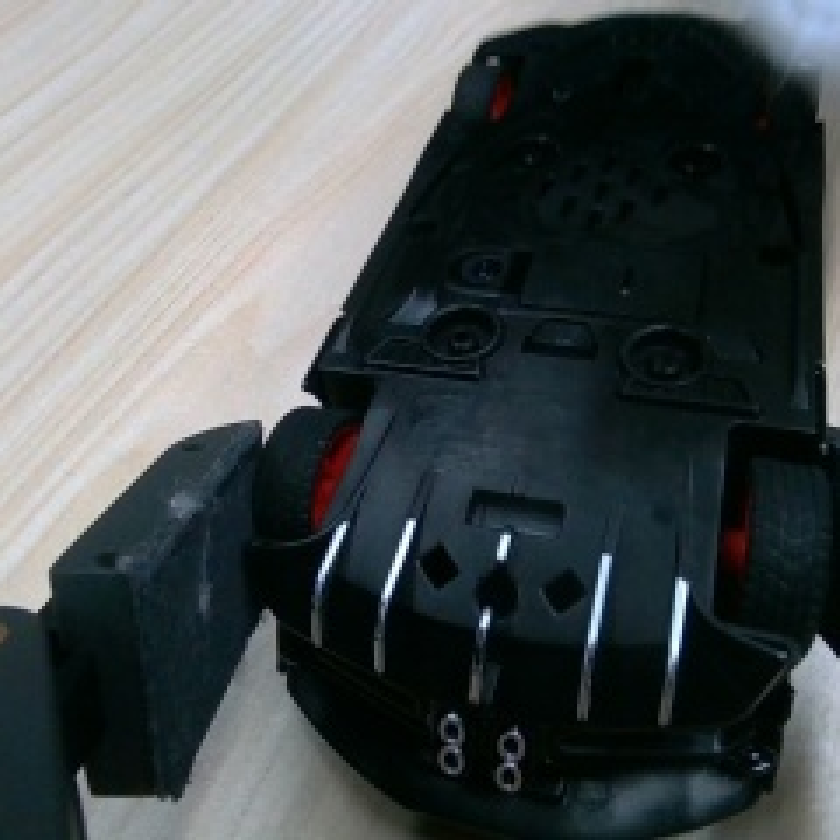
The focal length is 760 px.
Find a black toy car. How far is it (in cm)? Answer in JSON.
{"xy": [547, 533], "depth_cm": 7.7}
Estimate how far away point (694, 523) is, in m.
0.075
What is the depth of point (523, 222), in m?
0.103
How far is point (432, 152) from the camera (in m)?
0.122
